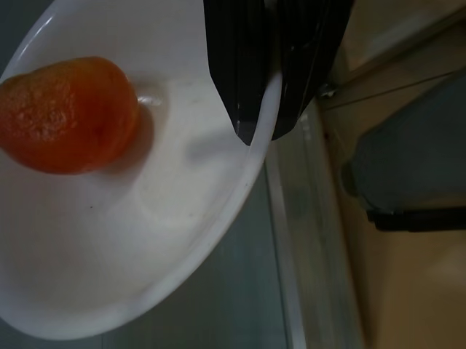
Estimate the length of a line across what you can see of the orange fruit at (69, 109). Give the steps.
True span ≈ 4.9 cm
Endpoints: (69, 60), (69, 173)
Span in the image = 173 - 60 = 113 px
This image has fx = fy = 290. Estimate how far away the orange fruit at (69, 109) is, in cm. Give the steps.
Distance from the camera = focal length × true span / span in the image = 290 × 4.9 / 113 = 12.6 cm
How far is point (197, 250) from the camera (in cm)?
7.7
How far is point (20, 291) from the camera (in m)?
0.11
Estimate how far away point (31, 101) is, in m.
0.12
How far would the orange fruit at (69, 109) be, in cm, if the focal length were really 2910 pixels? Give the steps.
Distance from the camera = focal length × true span / span in the image = 2910 × 4.9 / 113 = 126.2 cm
